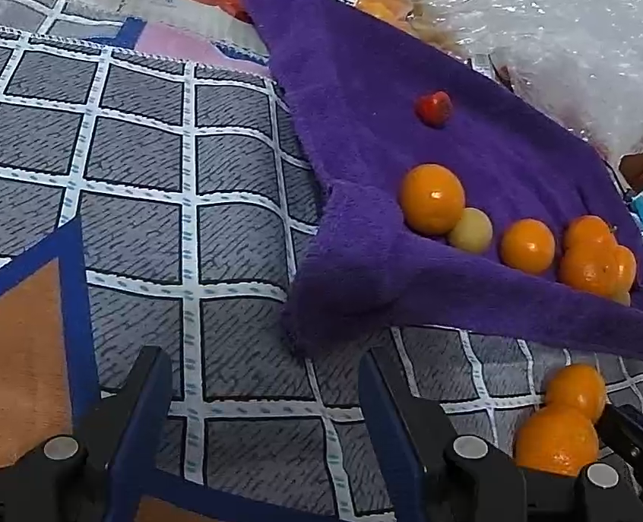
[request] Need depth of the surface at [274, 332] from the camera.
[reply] 145 millimetres from the camera.
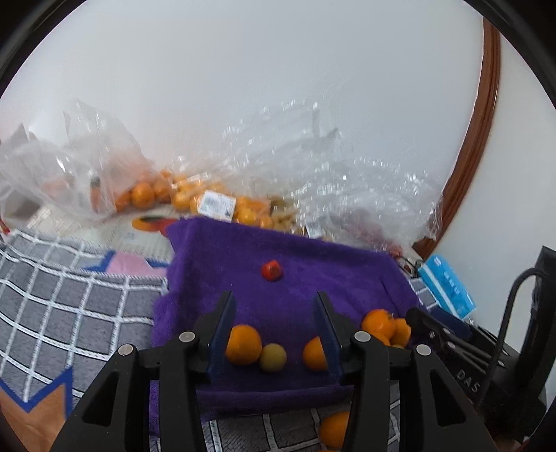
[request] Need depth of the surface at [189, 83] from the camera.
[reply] 273 millimetres from the camera.
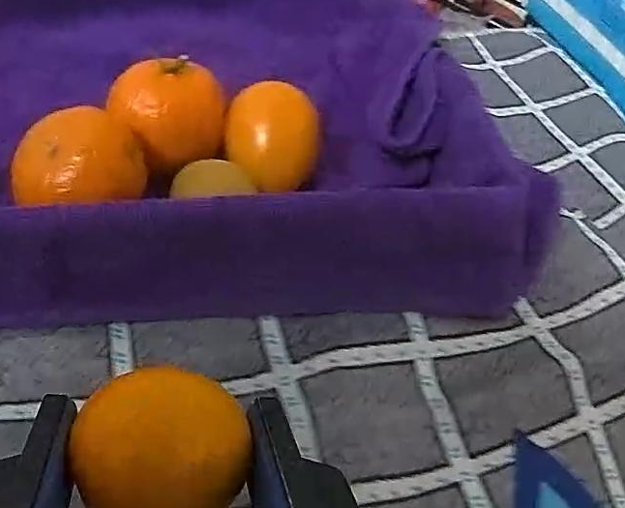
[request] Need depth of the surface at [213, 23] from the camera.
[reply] 290 millimetres from the camera.
